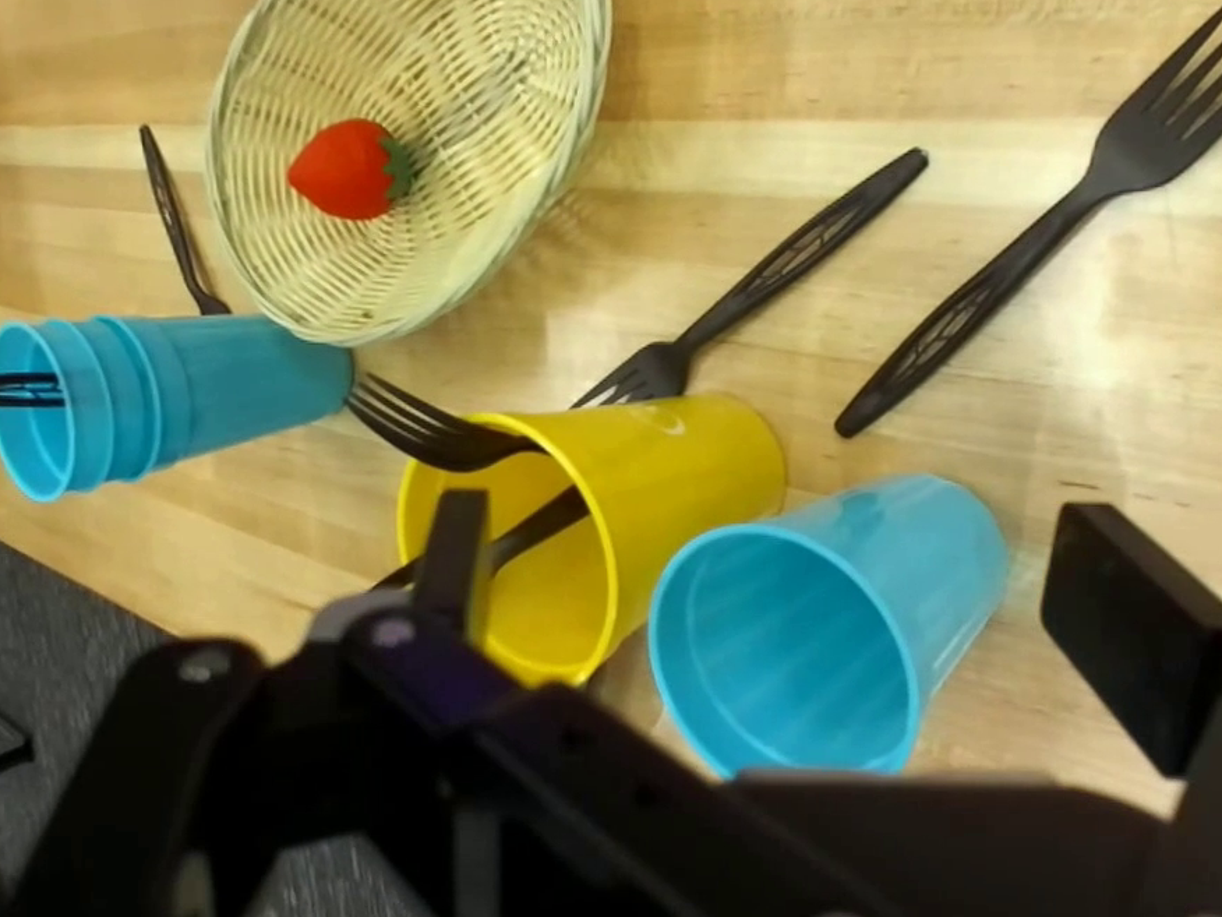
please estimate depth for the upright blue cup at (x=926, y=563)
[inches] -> Estimated at 10.8 inches.
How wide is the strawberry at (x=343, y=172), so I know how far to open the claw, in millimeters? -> Something like 45 millimeters.
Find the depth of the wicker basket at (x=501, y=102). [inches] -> The depth is 17.0 inches.
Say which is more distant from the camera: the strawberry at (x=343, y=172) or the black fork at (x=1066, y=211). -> The strawberry, I'd say.
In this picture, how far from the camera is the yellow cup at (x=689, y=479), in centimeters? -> 32.4 centimeters.
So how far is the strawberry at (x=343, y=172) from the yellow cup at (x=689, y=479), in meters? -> Looks like 0.225 meters.
